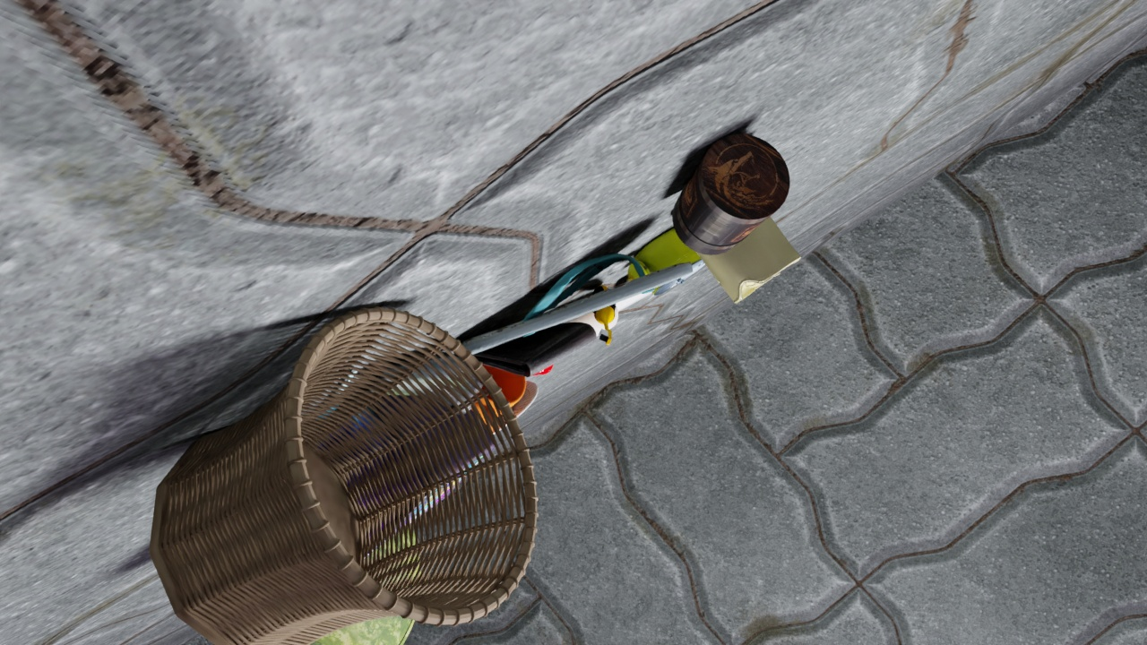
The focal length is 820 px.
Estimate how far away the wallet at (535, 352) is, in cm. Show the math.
Opposite edges: (484, 364), (592, 327)
Physical span across the line of sight ≈ 12.8 cm
Span in pixels = √((592 − 484)² + (364 − 327)²) = 114 px
Distance from the camera = focal length × physical span / span in pixels = 820 × 12.8 / 114 = 92.1 cm
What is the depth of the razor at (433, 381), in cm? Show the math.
Opposite edges: (386, 396), (493, 405)
Physical span across the line of sight ≈ 10.5 cm
Span in pixels = √((493 − 386)² + (405 − 396)²) = 107 px
Distance from the camera = focal length × physical span / span in pixels = 820 × 10.5 / 107 = 80.5 cm
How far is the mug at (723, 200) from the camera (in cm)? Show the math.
Opposite edges: (681, 241), (774, 148)
Physical span across the line of sight ≈ 12.3 cm
Span in pixels = √((774 − 681)² + (241 − 148)²) = 132 px
Distance from the camera = focal length × physical span / span in pixels = 820 × 12.3 / 132 = 76.4 cm
